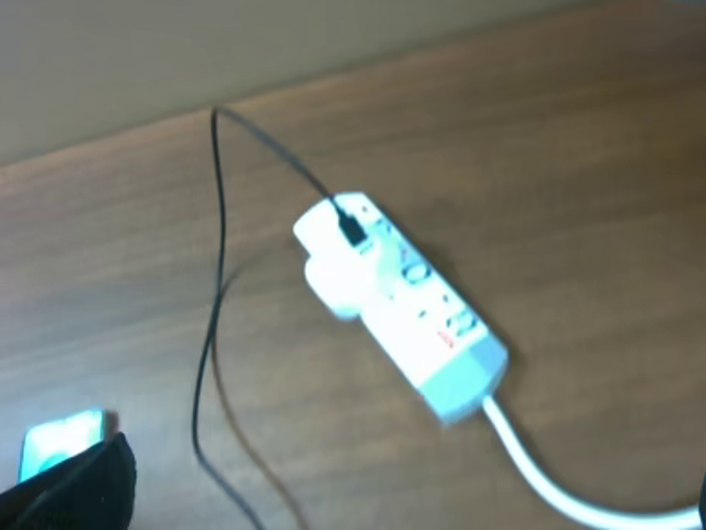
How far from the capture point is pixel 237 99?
24.68 inches

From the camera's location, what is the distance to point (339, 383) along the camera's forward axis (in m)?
0.446

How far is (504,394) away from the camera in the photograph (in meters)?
0.408

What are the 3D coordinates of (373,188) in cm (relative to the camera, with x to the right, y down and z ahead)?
(2.0, -6.8, 52.5)

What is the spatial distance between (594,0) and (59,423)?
61.5 cm

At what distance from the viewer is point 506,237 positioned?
0.467m

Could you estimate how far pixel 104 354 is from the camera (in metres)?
0.515

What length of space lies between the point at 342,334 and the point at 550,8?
0.393 metres

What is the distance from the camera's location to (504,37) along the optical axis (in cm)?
57.3

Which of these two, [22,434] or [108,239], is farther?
[108,239]

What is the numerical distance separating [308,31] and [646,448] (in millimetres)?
469

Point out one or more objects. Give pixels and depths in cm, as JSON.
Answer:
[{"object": "red switch", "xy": [446, 339], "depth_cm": 41.2}]

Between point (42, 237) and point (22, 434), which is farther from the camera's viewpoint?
point (42, 237)

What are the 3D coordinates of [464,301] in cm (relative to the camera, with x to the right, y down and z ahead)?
(8.7, 2.8, 45.0)

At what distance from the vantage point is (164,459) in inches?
17.90

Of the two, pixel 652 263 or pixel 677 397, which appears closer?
pixel 677 397

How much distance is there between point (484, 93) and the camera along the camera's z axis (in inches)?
21.46

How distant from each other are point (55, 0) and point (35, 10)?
0.020 meters
